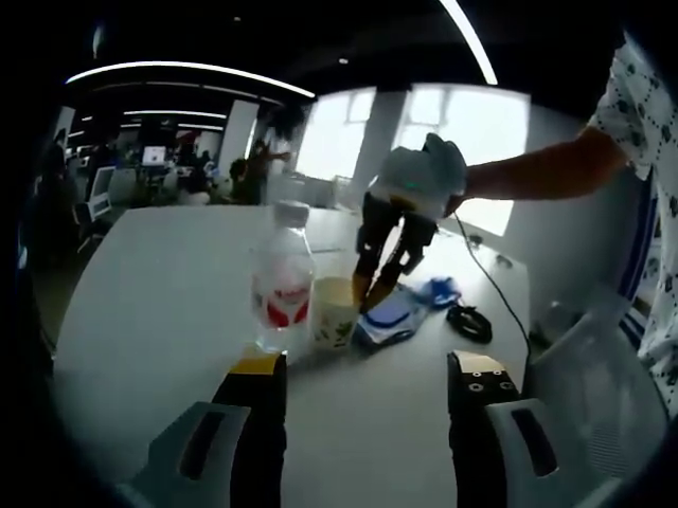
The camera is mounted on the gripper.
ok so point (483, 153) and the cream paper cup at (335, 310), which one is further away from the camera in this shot point (483, 153)
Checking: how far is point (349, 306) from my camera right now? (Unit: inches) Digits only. 9.5
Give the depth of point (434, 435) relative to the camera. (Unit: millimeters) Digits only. 174
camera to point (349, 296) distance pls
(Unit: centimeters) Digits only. 25.5
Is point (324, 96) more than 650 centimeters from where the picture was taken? No.
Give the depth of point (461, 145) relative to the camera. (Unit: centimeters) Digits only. 225.0
